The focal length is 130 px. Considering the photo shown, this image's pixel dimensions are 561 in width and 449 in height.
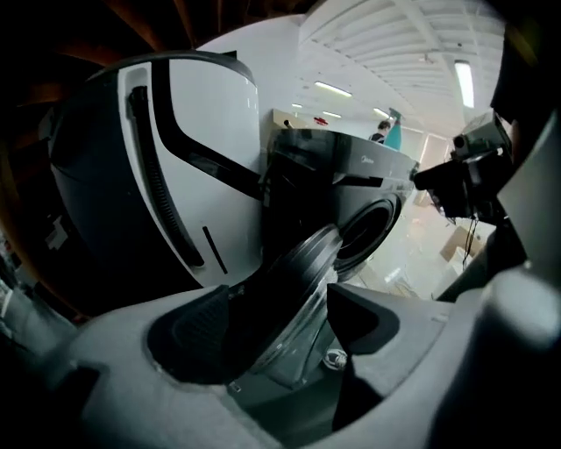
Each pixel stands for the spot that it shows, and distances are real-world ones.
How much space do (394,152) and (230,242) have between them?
0.590m

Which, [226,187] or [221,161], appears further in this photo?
[226,187]

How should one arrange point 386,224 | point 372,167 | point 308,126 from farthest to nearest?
point 308,126
point 386,224
point 372,167

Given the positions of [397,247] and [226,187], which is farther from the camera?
[397,247]

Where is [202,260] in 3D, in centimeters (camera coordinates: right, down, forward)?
(-25.1, 12.5, 38.2)

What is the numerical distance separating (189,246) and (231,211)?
162mm

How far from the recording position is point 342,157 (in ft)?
0.892

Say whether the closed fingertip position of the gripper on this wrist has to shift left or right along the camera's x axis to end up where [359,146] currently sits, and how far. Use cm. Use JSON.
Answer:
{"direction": "right", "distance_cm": 18.1}

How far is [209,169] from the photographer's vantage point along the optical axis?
288 mm

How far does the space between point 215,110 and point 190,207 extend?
0.240 m

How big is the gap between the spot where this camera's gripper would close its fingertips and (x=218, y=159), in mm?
319

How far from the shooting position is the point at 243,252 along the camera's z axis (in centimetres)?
48.1

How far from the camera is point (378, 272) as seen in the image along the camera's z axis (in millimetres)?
1217

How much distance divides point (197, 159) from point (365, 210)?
0.520 m

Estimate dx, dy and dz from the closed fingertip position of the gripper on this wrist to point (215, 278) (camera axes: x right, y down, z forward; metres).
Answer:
(-0.250, 0.157, 0.334)

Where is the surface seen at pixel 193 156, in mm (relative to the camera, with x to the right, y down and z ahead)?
(-195, -147, 249)

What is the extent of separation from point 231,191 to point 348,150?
1.034 feet

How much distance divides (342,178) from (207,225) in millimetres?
380

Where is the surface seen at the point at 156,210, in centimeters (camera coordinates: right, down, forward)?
(-29.4, -2.6, 24.7)

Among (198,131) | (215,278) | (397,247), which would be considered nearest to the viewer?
(198,131)

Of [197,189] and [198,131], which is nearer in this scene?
[198,131]

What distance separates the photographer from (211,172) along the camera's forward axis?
29.3 centimetres

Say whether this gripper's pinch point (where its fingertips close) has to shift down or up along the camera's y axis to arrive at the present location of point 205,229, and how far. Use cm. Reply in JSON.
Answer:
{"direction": "up", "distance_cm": 3.3}

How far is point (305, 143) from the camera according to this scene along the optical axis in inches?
13.89

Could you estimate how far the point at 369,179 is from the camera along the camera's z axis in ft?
1.063

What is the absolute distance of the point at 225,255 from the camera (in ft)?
1.413

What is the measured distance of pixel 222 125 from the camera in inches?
10.20
